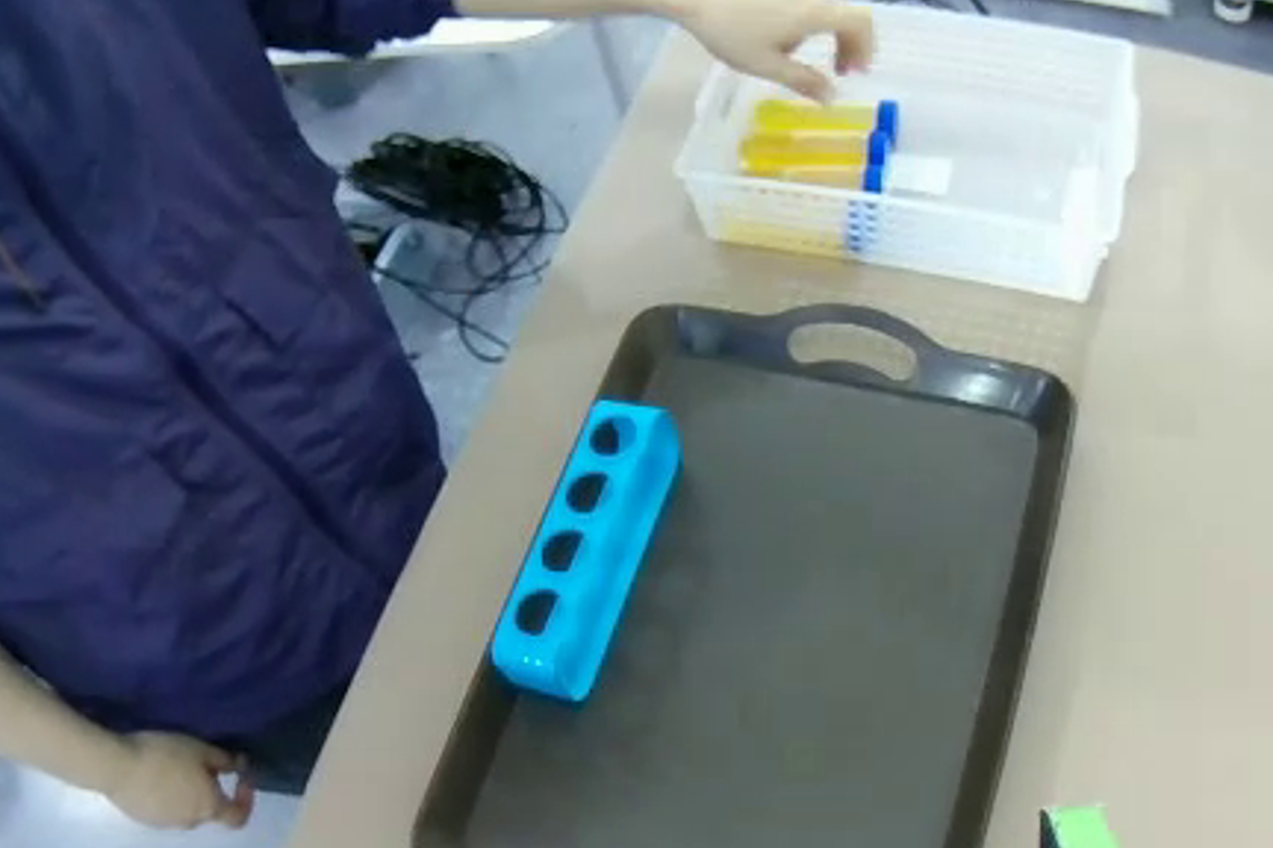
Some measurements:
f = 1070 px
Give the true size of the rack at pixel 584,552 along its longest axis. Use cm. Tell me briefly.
17.5 cm, roughly.
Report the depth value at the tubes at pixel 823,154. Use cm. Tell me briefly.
Around 71.9 cm.
